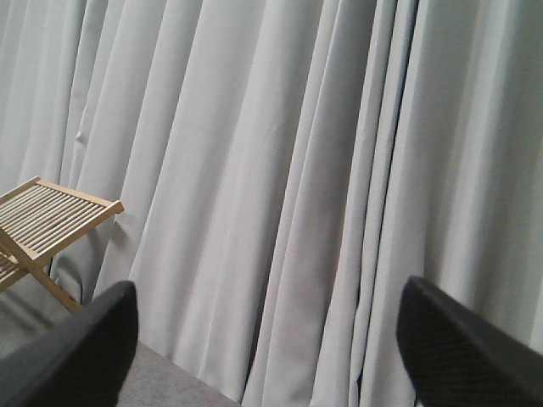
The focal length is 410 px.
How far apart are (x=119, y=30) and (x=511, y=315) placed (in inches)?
37.91

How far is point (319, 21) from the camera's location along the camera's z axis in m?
0.732

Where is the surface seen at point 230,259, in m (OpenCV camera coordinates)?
(-0.079, 0.117, 0.739)

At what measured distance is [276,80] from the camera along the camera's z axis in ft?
2.385

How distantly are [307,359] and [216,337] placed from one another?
18.1 cm

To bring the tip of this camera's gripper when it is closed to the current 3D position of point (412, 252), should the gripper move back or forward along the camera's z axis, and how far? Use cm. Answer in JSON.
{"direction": "forward", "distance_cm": 44.4}

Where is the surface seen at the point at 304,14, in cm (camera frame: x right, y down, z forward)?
(5.1, -31.3, 72.8)

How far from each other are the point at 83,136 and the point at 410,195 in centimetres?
88.2

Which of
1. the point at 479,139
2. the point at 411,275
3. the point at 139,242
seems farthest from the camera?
the point at 139,242

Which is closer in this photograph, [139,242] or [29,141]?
[139,242]

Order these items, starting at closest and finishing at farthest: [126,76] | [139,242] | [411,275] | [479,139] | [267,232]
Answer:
[479,139] → [411,275] → [267,232] → [139,242] → [126,76]

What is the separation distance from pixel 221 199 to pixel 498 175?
49.9 centimetres

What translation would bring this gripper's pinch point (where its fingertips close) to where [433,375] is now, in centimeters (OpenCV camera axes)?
(3.3, 0.6, -2.9)

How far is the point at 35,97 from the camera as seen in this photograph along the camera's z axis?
48.86 inches

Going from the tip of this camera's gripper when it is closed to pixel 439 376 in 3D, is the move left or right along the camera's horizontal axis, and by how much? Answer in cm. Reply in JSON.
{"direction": "right", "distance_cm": 3.3}

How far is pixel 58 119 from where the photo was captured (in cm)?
115.9

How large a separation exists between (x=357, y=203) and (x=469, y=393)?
1.738 feet

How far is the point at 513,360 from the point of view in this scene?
0.074 m

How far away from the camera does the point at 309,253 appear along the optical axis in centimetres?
65.4

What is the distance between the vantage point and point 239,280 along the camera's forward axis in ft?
2.376

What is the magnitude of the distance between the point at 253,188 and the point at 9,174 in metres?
0.965

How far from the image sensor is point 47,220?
924mm

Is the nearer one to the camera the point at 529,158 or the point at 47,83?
the point at 529,158

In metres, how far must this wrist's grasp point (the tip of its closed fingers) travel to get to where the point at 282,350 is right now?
0.572

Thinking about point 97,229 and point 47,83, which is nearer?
point 97,229

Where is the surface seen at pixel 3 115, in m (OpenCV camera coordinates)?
(-0.864, -0.251, 1.336)

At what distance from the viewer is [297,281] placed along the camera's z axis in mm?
649
